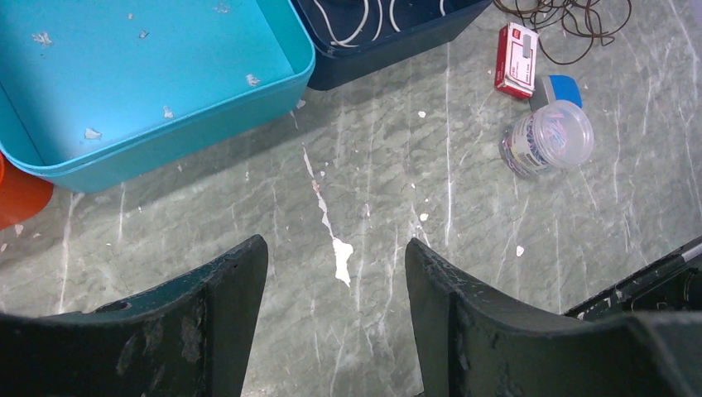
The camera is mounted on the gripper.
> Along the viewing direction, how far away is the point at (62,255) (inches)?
Its depth is about 8.9 inches.
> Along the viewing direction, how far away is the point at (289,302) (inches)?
Its depth is about 10.5 inches.
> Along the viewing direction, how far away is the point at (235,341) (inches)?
Its depth is about 4.2 inches.
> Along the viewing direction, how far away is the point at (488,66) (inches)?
Its depth is about 14.3 inches.
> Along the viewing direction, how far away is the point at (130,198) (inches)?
Its depth is about 9.6 inches.
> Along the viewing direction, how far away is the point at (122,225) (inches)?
Its depth is about 9.4 inches.
